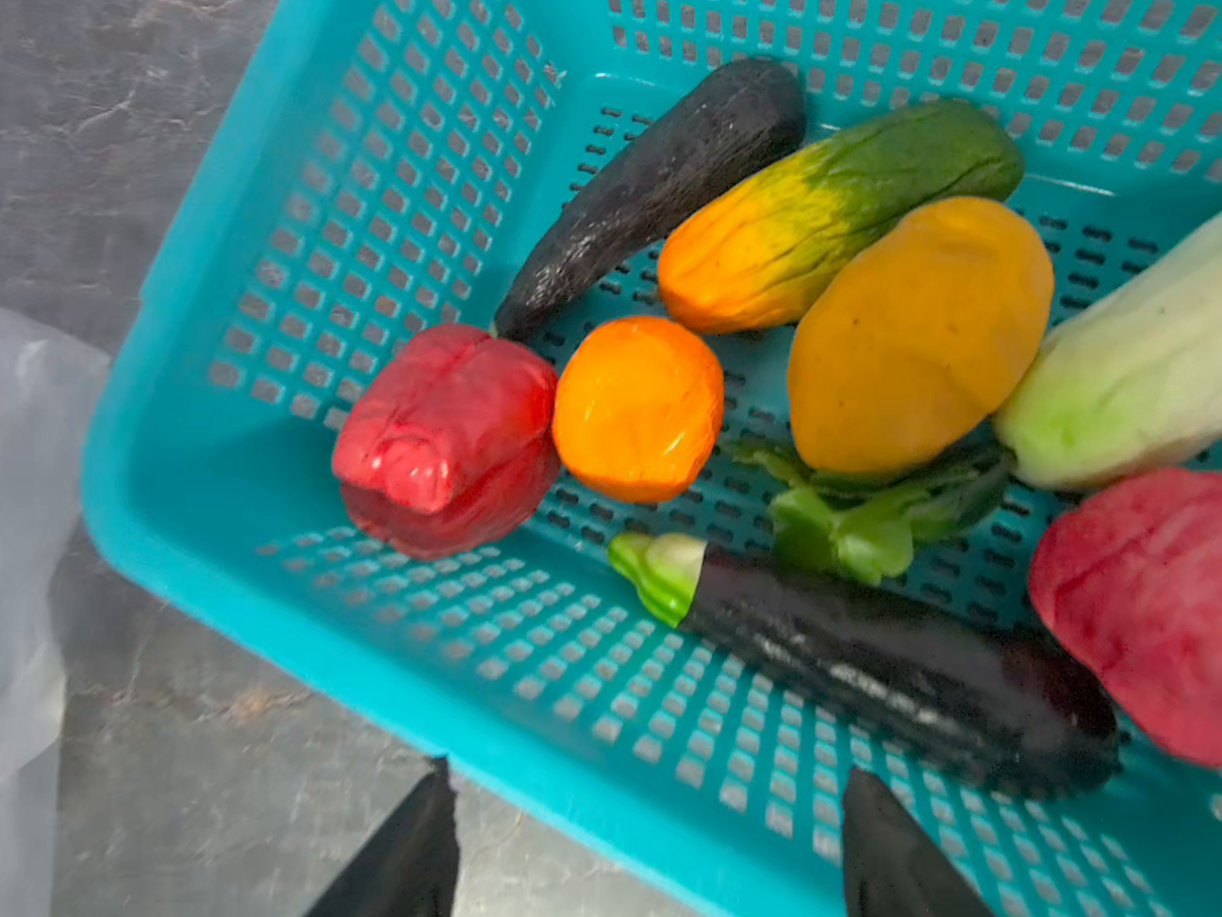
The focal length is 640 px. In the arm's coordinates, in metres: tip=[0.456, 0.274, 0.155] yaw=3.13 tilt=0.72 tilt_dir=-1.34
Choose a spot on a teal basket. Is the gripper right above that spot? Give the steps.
Teal basket: at (319, 195)
Where the gripper would land: (693, 730)
Error right in the image ≈ -0.113 m
Error up in the image ≈ 0.146 m
Image right, in the arm's axes = (cos(yaw), sin(yaw)) = (cos(3.13), sin(3.13)) = (-1.000, 0.012)
Image up, in the arm's axes = (-sin(yaw), cos(yaw)) = (-0.012, -1.000)
Move = error right × image right + error up × image up = -0.113 × (-1.000, 0.012) + 0.146 × (-0.012, -1.000) = (0.111, -0.147) m
New position = tip + move = (0.456, 0.274) + (0.111, -0.147) = (0.567, 0.127) m
Length of the move = √(0.111² + (-0.147)²) = 0.184 m
Lined up (within 0.02 m)? 0.184 ≥ 0.02, so no
